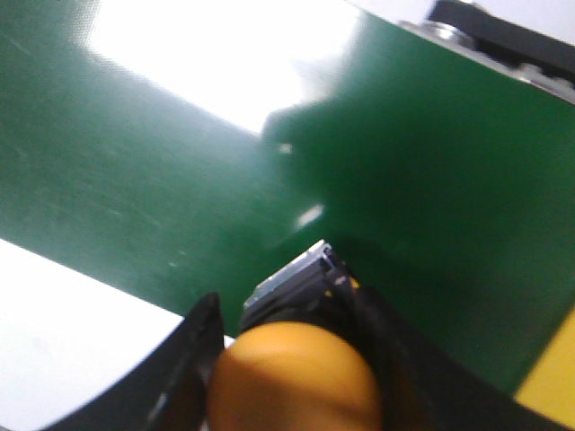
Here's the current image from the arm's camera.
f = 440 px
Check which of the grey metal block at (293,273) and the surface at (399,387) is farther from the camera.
The grey metal block at (293,273), I'd say.
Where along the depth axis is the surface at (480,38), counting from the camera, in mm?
Maybe 189 mm.
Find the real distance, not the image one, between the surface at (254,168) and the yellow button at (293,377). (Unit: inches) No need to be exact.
Best guess: 4 in.
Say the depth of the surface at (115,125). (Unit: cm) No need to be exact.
18 cm, roughly.
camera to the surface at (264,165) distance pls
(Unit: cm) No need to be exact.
18 cm from the camera.
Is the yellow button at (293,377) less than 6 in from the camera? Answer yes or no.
yes
